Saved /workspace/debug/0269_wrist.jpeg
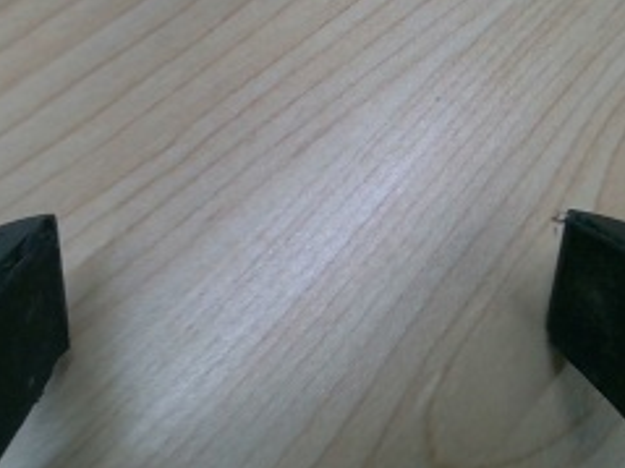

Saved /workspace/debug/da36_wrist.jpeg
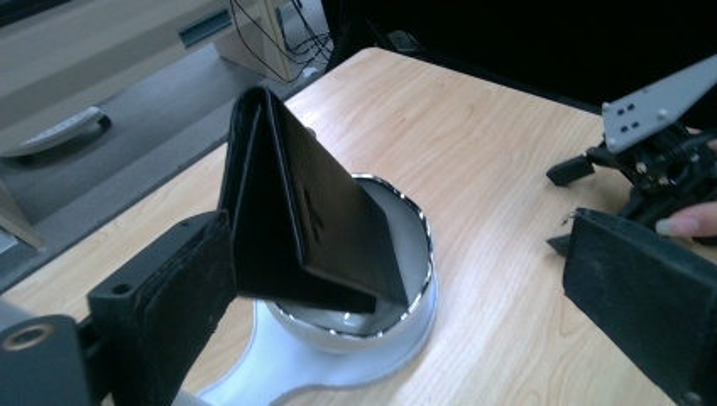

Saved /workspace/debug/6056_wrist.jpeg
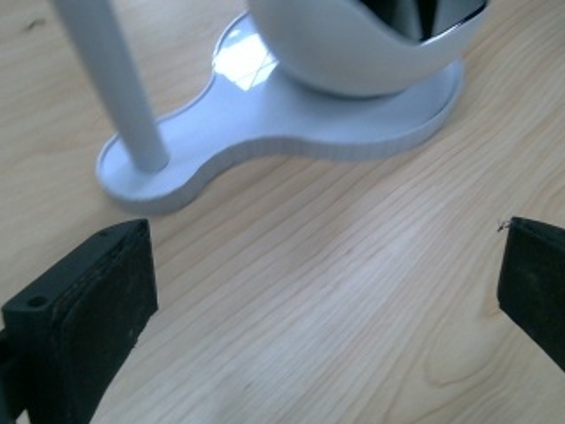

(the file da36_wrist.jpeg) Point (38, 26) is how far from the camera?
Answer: 96.5 cm or so.
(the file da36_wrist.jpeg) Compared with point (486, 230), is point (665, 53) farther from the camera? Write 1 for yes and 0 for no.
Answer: 1
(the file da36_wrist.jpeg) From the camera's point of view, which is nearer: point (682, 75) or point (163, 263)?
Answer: Point (163, 263) is nearer the lens.
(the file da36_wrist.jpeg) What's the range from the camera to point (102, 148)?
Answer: Roughly 153.2 cm from the viewpoint.
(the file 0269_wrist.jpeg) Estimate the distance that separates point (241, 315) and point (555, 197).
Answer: Just about 6.4 cm.
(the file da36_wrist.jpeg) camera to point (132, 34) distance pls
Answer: It's 112.6 cm away.
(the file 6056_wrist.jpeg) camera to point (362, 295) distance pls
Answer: Around 18.2 cm.
